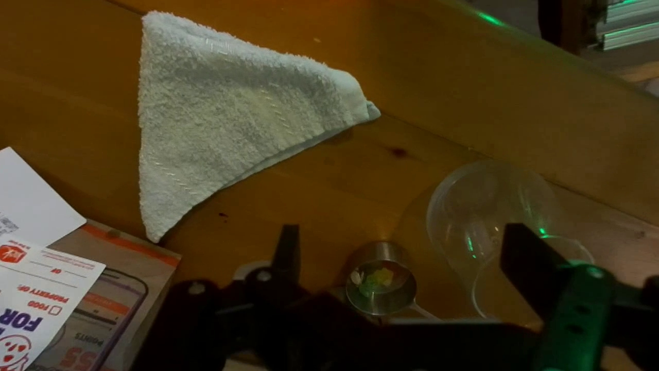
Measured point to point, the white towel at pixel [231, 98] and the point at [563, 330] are 24.7 cm apart.
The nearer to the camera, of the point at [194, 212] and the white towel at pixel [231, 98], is the white towel at pixel [231, 98].
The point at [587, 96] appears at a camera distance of 28.4 cm.
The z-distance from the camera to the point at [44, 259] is 26.7 cm.
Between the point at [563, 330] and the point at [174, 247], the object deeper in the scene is the point at [174, 247].
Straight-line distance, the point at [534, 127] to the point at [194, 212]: 28.5 cm.
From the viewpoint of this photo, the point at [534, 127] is 29.4 cm away.
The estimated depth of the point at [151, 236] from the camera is 32.6 cm.
